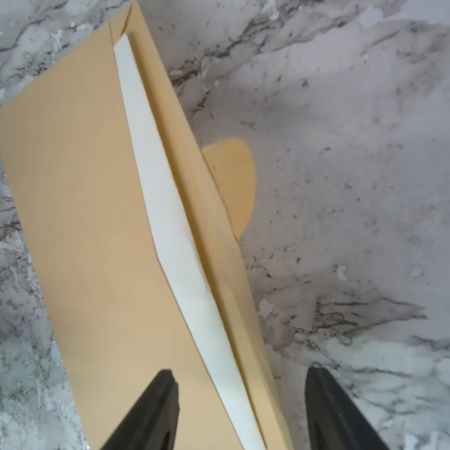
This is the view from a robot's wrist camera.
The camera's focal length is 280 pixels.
Input: Robot: what's my move to the envelope at (59, 127) in my own frame, on all axes? Measure in meters.
Output: 0.092 metres to the left / 0.069 metres up / 0.086 metres forward
